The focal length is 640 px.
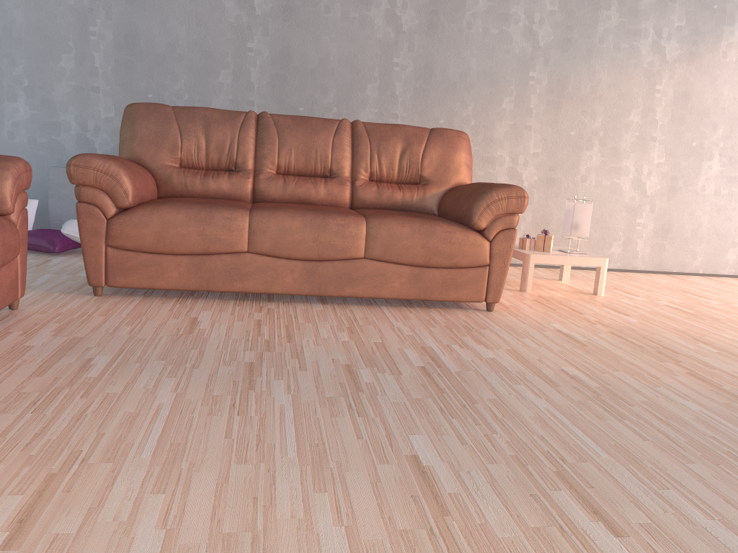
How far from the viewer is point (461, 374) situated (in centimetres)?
222

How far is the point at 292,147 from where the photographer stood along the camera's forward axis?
3656 millimetres

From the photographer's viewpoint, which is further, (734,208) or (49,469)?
(734,208)

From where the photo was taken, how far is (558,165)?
16.4 ft

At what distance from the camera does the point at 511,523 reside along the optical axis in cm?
129

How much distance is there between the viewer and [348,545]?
1.17 metres

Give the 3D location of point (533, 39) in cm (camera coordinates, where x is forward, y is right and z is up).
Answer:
(480, 124, 178)

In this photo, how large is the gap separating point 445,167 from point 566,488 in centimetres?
262

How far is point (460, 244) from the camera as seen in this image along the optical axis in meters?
3.15

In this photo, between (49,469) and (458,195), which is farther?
(458,195)

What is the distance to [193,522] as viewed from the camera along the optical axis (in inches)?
47.4

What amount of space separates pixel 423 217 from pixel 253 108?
1928mm

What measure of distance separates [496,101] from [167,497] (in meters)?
4.20

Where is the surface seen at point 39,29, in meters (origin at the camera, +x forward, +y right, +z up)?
(4.28, -2.21, 1.66)

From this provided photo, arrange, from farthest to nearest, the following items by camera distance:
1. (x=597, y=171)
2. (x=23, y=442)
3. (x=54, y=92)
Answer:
(x=597, y=171) > (x=54, y=92) > (x=23, y=442)

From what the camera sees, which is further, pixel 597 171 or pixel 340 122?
pixel 597 171

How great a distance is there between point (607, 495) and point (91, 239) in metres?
2.41

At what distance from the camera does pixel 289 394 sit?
6.24 ft

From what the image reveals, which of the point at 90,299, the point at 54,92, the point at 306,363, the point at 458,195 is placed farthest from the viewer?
the point at 54,92

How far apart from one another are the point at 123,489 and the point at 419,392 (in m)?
0.97

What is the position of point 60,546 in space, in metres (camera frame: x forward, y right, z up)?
(1.10, -0.53, -0.47)

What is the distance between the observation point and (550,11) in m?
4.78

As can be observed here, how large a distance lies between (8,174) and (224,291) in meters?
1.02
